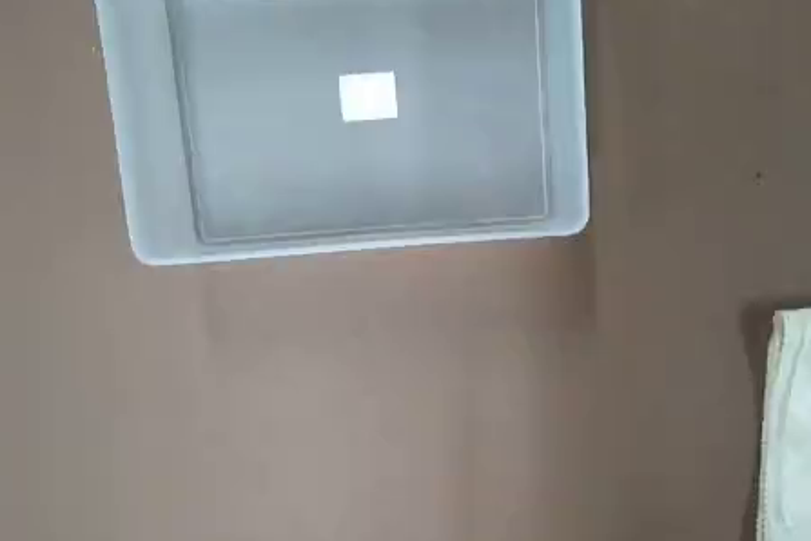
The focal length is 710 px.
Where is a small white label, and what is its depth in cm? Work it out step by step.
Position in the image: (372, 91)
Edges: (342, 99), (396, 94)
Span in pixels = √((396 − 342)² + (99 − 94)²) = 54 px
Real span ≈ 4.4 cm
Distance = focal length × real span / span in pixels = 710 × 4.4 / 54 = 57.9 cm
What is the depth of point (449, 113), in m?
0.58
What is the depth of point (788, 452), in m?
0.63
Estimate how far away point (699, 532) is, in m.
0.65
